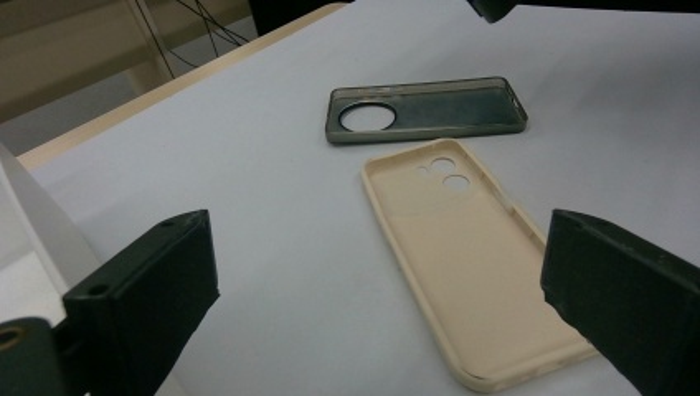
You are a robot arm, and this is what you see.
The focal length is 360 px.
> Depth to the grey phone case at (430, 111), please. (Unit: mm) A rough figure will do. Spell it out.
Three hundred twenty-two millimetres.
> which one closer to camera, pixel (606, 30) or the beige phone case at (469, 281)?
The beige phone case at (469, 281).
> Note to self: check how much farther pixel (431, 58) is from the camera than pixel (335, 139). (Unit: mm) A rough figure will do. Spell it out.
Ninety-eight millimetres.
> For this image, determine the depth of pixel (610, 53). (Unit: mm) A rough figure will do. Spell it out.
Three hundred fifty-nine millimetres.
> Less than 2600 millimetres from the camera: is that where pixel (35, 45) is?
Yes.
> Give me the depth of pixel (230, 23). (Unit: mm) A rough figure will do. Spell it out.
One thousand six hundred seventy-six millimetres.
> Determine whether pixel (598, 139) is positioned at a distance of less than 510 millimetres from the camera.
Yes.
